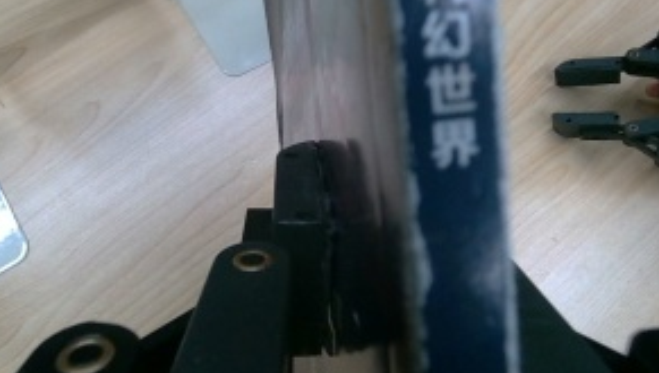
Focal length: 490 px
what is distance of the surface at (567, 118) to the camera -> About 34.0 cm.
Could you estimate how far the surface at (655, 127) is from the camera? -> About 31.7 cm.
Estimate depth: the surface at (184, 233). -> About 29.9 cm.
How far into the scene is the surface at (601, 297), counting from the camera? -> About 33.5 cm.
